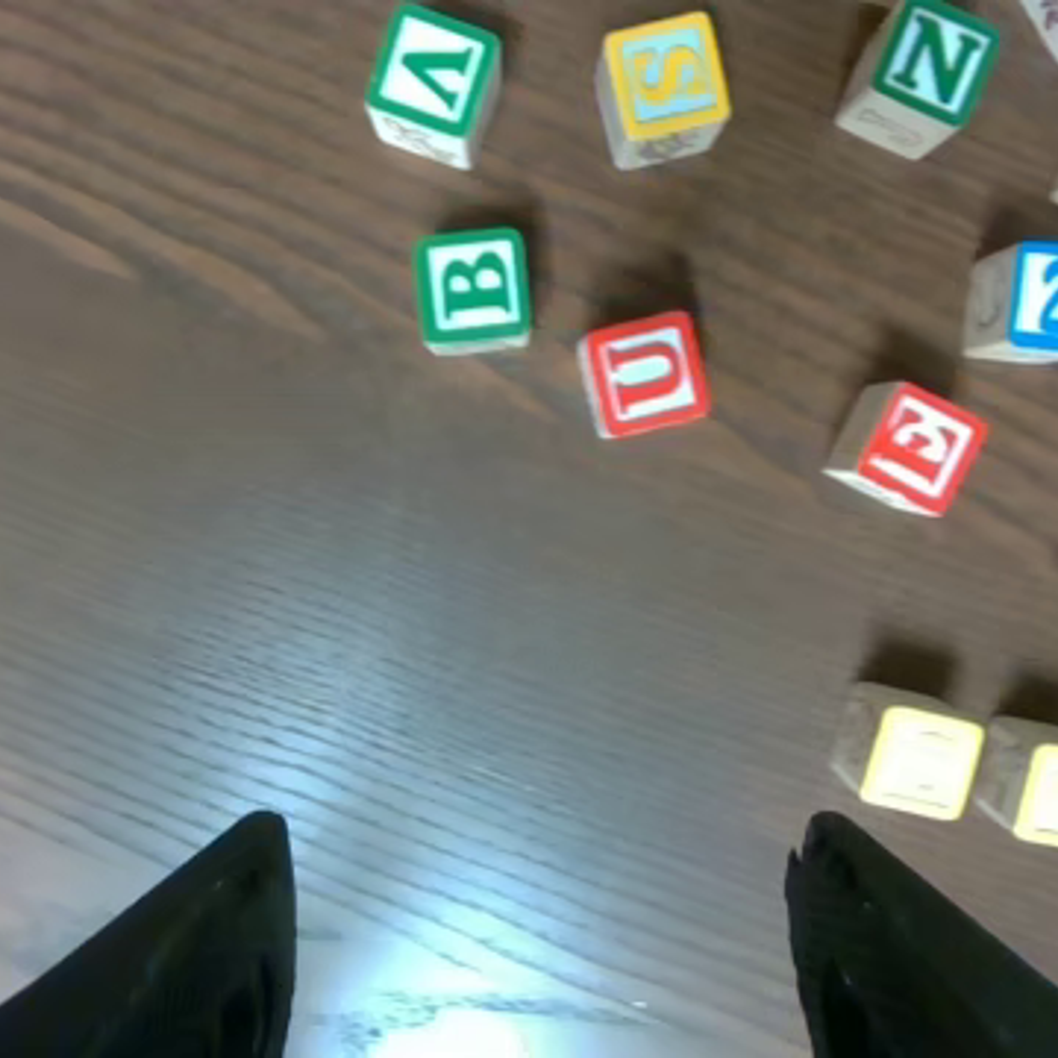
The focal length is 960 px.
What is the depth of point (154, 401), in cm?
29.6
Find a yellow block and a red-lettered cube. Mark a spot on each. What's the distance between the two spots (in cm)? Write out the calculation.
Yellow block: at (662, 54), depth ~ 26.1 cm
Red-lettered cube: at (912, 442), depth ~ 27.1 cm
Offset across the image ~ 12.8 cm
Depth offset = 27.1 - 26.1 = 1.0 cm
Distance = sqrt(offset across the image**2 + depth offset**2) = sqrt(12.8**2 + 1.0**2) = 12.8 cm
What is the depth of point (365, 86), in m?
0.290
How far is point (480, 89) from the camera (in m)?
0.261
